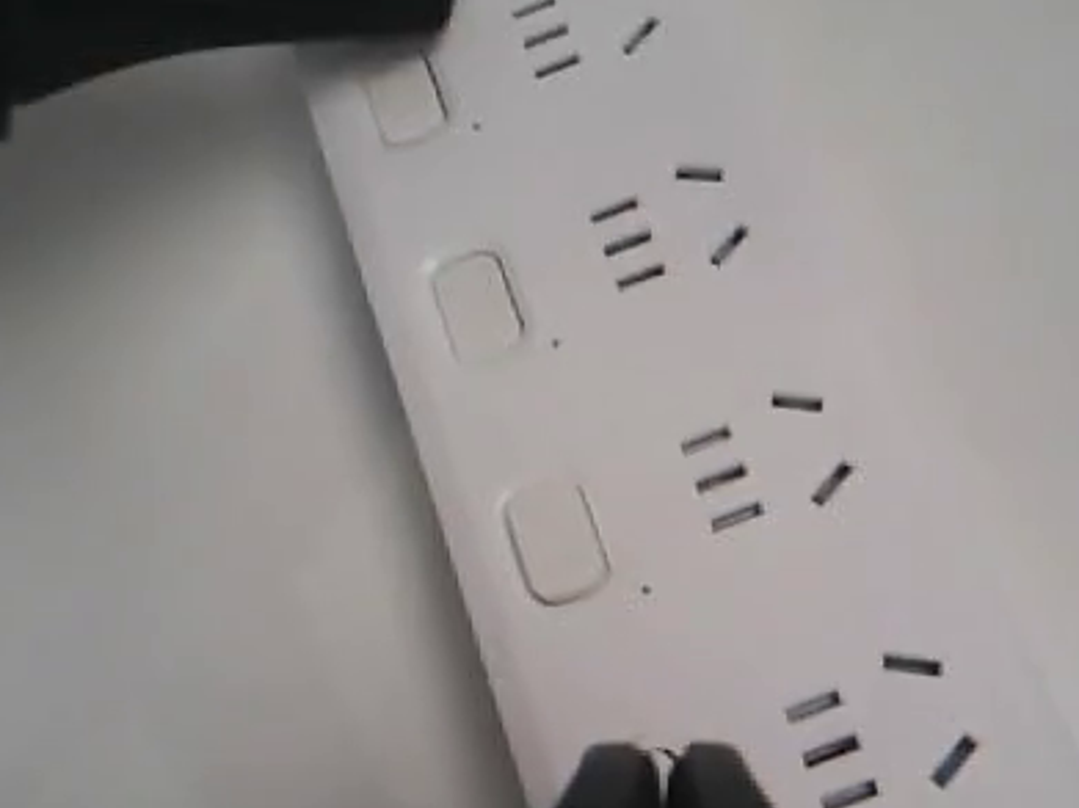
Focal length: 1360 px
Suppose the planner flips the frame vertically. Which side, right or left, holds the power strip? Right.
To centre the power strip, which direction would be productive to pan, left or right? Right.
